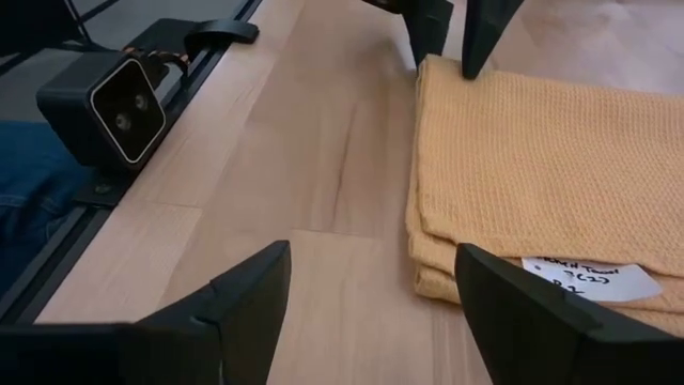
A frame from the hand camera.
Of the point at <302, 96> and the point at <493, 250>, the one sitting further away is the point at <302, 96>.
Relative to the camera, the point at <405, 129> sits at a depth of 23.0 centimetres.
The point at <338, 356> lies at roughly 13.6 centimetres from the camera.
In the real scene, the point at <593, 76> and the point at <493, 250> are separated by 22.7 centimetres, point to point.
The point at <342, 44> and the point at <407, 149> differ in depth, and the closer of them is the point at <407, 149>.
